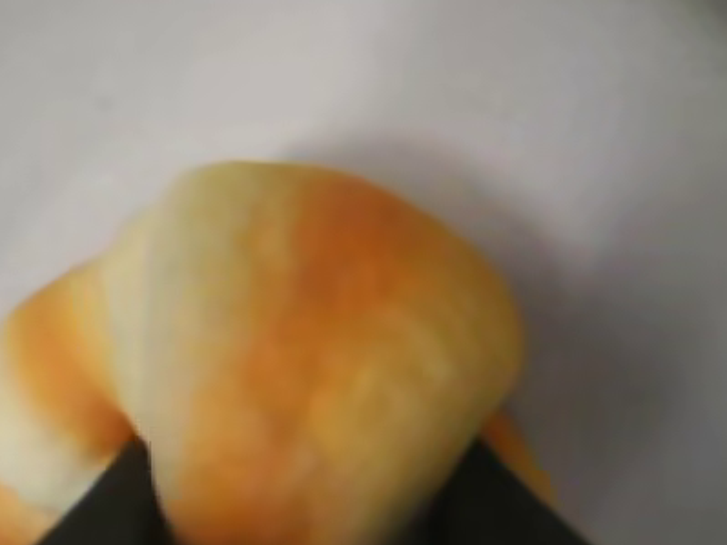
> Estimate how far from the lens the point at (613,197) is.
About 13.2 centimeters from the camera.
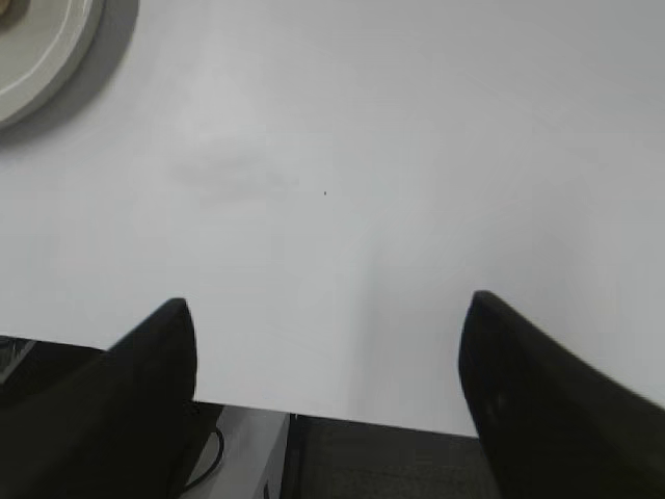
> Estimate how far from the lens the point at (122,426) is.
About 8.3 centimeters from the camera.
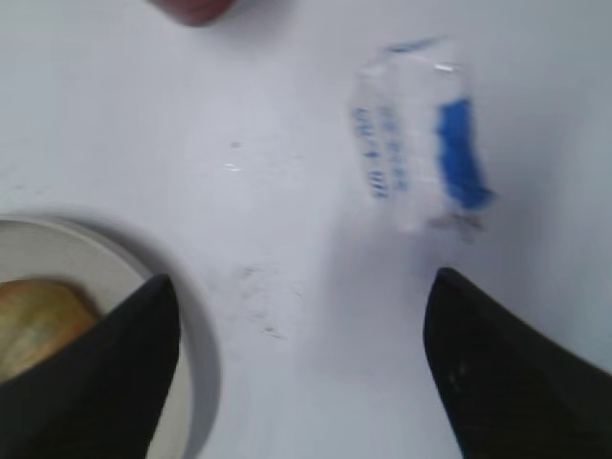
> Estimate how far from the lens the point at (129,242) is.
About 29.1 centimeters from the camera.
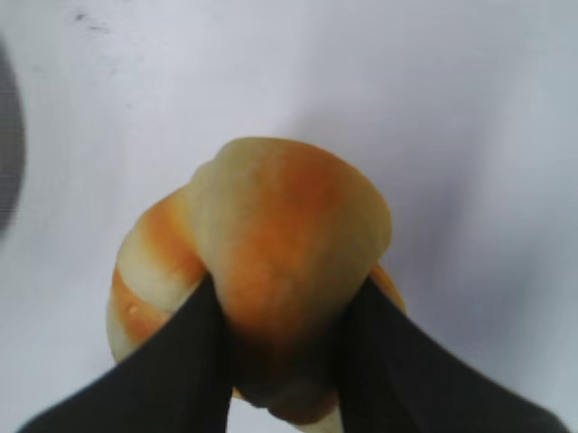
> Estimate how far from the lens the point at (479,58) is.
About 19.5 centimeters from the camera.
